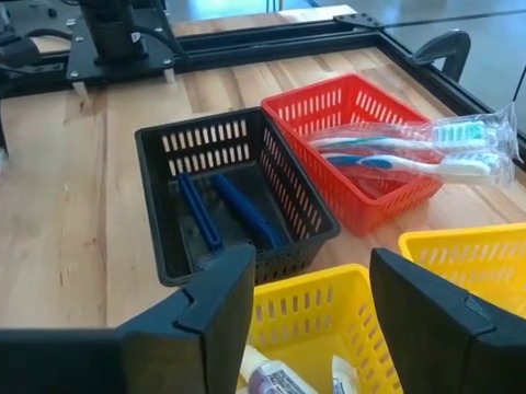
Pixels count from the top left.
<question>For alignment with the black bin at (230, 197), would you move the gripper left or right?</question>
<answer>left</answer>
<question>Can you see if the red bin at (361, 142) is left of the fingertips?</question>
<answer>no</answer>
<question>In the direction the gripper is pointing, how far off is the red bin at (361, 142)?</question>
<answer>approximately 20.5 centimetres</answer>
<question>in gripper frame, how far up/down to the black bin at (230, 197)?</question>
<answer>down by 4.7 centimetres</answer>
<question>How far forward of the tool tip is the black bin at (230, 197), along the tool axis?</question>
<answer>approximately 18.0 centimetres</answer>
